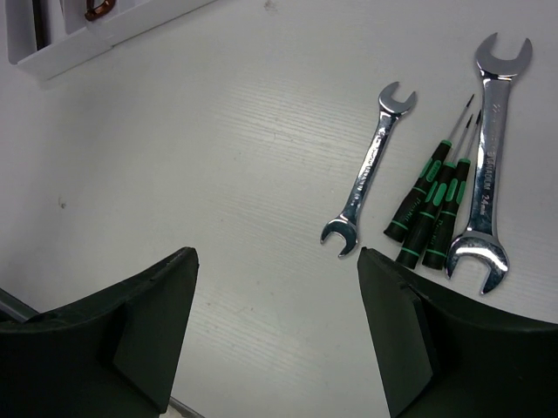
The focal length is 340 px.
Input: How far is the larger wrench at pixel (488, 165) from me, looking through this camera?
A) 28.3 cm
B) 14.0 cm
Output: A
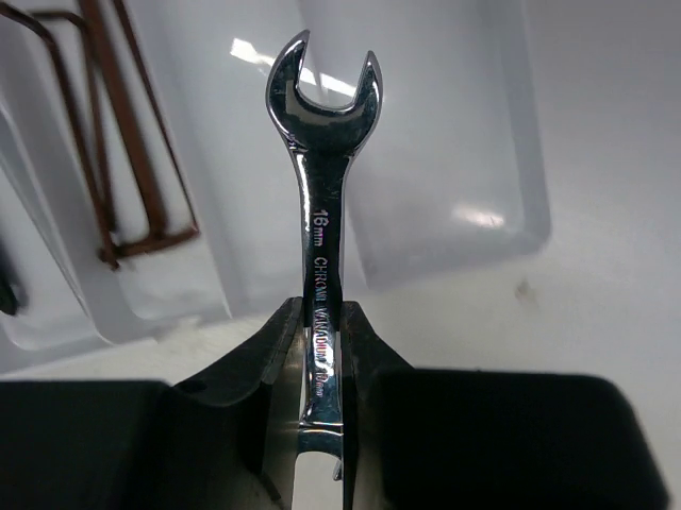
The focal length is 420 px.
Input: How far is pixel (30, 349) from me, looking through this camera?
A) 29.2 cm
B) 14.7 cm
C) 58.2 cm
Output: A
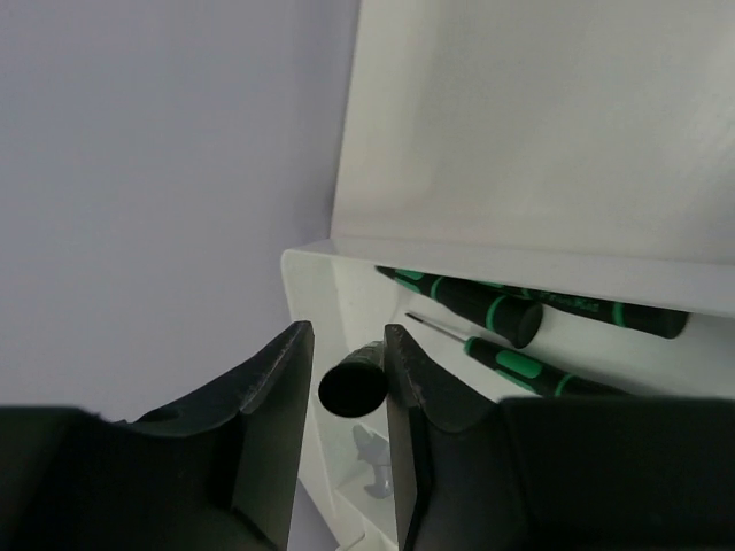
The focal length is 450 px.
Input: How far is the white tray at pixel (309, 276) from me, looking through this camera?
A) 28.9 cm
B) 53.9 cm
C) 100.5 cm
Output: A
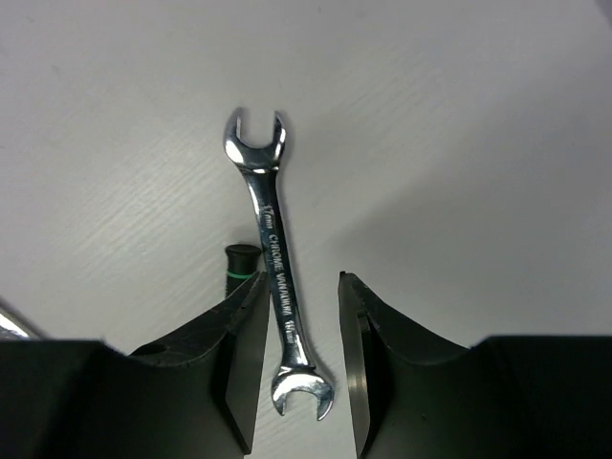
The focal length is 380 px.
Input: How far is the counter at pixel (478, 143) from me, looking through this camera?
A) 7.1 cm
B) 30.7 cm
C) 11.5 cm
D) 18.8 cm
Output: D
